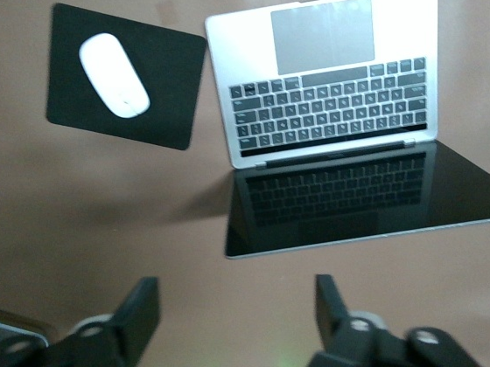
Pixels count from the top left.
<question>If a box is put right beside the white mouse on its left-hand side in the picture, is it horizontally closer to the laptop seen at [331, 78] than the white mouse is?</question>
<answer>no</answer>
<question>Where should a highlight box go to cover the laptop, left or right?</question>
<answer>right</answer>
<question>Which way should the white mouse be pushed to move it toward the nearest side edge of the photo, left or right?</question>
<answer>left</answer>
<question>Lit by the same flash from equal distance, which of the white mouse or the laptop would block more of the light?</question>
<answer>the laptop</answer>
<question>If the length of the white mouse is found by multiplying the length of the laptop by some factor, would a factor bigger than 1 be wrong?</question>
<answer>yes</answer>
